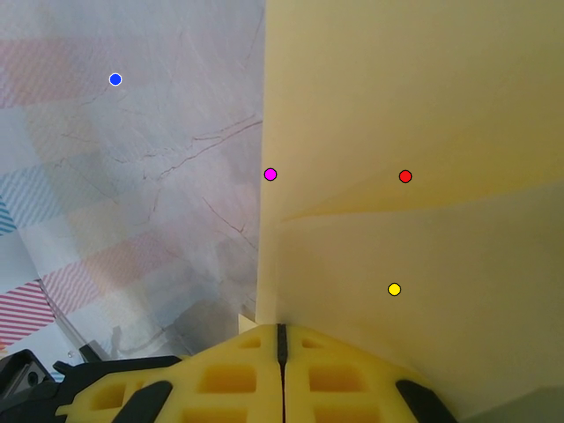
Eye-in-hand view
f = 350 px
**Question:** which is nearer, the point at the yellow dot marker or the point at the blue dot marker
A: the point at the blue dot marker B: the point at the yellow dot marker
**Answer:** B

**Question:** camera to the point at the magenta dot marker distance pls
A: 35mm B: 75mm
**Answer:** B

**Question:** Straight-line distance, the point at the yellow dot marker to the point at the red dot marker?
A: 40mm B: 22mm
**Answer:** B

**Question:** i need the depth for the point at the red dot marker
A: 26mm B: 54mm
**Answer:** B

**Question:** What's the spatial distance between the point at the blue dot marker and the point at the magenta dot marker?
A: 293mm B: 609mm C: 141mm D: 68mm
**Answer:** D

